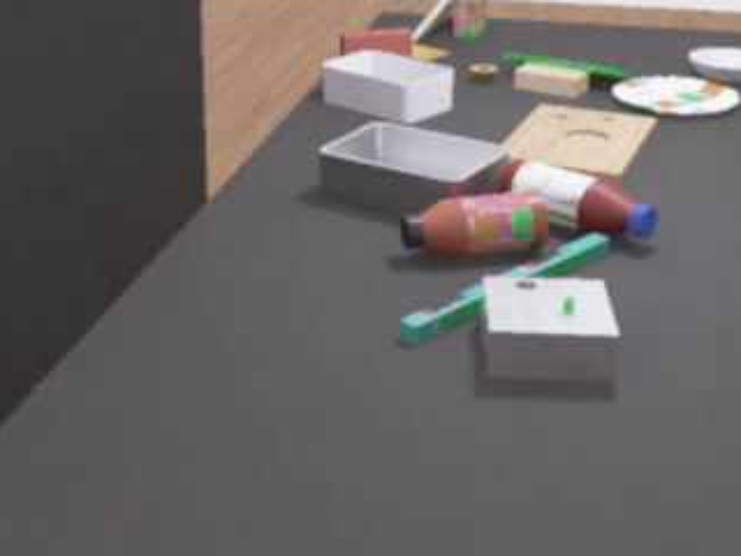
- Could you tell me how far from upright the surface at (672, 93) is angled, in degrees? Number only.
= 88
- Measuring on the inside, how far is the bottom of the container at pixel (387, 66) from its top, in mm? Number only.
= 45
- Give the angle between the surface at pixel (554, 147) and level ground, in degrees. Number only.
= 1
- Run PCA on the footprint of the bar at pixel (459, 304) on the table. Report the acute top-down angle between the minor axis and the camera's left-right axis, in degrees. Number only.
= 44
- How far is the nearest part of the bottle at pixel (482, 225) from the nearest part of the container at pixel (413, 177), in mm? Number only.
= 28
